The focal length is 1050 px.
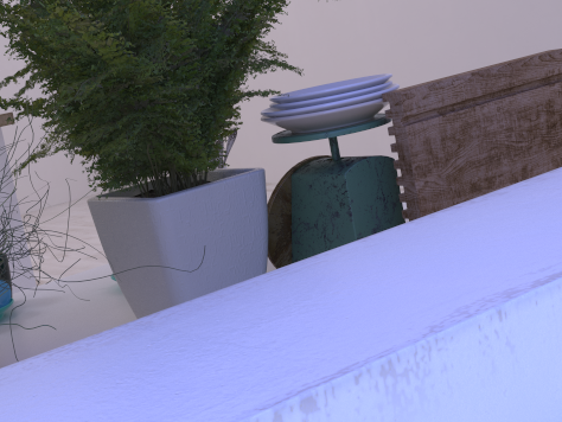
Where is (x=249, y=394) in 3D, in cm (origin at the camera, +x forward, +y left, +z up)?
(42, 1, -7)

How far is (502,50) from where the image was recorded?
16.9 feet

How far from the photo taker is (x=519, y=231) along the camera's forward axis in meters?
0.62

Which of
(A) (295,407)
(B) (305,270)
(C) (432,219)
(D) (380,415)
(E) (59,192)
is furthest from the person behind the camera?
(E) (59,192)

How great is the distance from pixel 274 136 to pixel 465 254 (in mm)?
657

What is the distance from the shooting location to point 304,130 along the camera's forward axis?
1.20 m

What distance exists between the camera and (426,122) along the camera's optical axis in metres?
1.18

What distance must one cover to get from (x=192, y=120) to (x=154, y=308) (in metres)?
0.22

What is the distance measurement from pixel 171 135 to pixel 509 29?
13.8ft

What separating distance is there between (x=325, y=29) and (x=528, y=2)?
54.6 inches

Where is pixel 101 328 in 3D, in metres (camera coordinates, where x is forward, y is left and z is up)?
(1.33, 0.23, -0.15)

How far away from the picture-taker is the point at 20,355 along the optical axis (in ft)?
4.16

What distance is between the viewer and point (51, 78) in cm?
119

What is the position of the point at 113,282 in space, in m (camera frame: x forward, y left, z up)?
(1.59, 0.26, -0.11)

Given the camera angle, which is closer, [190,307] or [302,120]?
[190,307]

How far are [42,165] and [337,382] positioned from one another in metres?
7.46

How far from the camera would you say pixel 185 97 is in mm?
1163

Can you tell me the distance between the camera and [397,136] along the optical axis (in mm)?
1171

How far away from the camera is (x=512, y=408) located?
49 cm

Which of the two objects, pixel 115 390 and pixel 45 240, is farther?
pixel 45 240

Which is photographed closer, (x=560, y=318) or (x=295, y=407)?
(x=295, y=407)

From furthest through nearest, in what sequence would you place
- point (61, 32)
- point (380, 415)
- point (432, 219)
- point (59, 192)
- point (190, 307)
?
point (59, 192) → point (61, 32) → point (432, 219) → point (190, 307) → point (380, 415)

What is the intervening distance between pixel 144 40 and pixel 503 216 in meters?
0.56
